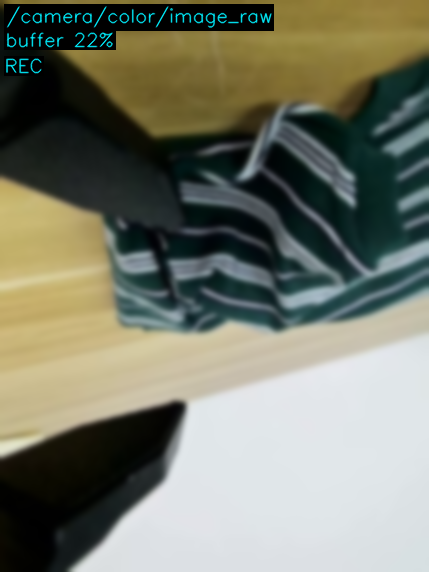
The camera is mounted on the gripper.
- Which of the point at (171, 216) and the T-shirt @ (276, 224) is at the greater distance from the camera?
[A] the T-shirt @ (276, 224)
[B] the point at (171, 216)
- A
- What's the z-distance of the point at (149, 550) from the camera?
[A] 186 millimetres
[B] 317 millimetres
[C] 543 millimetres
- C
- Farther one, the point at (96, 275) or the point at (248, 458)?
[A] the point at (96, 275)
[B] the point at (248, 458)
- B
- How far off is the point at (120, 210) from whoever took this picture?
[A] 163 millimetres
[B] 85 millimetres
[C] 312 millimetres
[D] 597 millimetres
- B
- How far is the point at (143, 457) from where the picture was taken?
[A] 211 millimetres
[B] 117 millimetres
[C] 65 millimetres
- C
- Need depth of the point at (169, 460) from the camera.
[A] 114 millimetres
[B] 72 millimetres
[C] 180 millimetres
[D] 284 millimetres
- B
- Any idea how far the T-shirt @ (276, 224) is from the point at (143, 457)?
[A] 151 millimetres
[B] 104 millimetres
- B
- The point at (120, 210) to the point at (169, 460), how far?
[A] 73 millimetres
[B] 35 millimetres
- A
